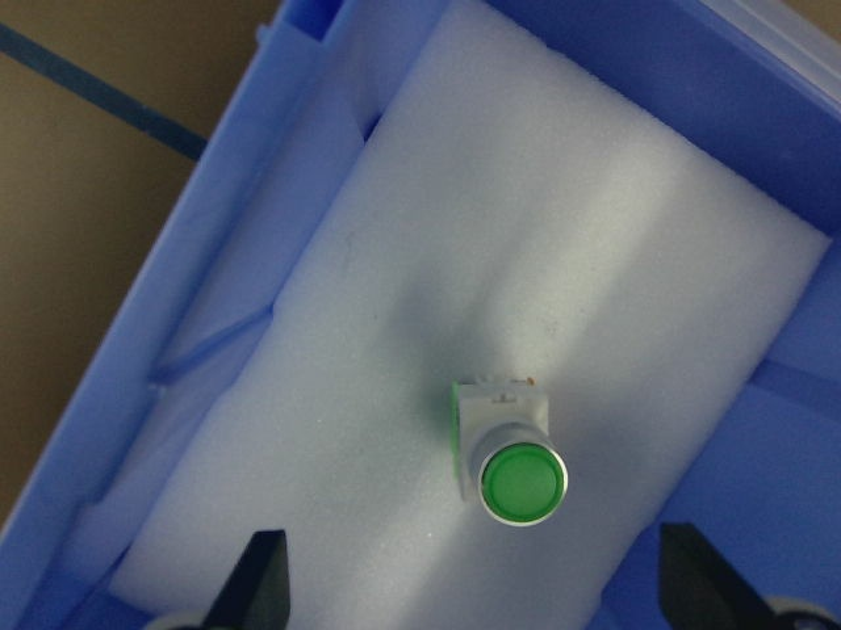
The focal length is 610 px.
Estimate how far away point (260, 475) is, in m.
0.27
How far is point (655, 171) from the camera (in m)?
0.26
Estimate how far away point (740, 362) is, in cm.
27.1
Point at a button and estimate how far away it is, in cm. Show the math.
Pixel: (509, 463)
Opposite edges: (481, 484), (565, 484)
Apparent size = 565 − 481 = 84 px
True size ≈ 2.8 cm
Distance from the camera = focal length × true size / apparent size = 610 × 2.8 / 84 = 20.3 cm
